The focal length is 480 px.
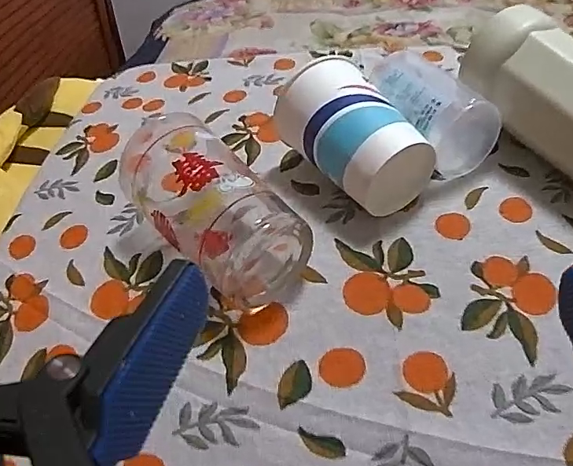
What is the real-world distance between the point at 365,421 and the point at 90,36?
3.911 ft

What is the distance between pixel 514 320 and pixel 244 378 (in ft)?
0.42

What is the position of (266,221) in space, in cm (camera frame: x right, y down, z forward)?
(-0.9, -0.5, 22.3)

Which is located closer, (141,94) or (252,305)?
(252,305)

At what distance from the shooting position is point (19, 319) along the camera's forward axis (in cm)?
24.8

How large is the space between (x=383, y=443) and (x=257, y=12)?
1.22 meters

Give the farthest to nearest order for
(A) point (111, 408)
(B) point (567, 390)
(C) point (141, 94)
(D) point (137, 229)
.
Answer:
(C) point (141, 94) > (D) point (137, 229) > (B) point (567, 390) > (A) point (111, 408)

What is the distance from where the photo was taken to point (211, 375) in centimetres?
21.7

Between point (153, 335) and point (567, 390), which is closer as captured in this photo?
point (153, 335)

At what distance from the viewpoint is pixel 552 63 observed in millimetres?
241

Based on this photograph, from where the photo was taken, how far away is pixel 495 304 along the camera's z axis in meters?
0.22

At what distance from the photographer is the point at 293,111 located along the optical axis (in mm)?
277

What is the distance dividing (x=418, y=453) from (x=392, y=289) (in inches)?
3.42

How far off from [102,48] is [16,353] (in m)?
1.13

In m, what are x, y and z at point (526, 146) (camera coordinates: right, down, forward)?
(0.165, -0.056, 0.301)

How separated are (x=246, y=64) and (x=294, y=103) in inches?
7.15

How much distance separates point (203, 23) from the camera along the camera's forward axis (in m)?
1.18

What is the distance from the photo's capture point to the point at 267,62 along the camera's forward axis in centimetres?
42.9

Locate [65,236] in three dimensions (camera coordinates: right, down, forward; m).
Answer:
(-0.144, 0.009, 0.293)

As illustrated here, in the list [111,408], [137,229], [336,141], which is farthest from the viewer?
[137,229]

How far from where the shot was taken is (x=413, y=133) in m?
0.25

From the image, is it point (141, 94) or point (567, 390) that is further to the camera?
point (141, 94)

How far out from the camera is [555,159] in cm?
25.4
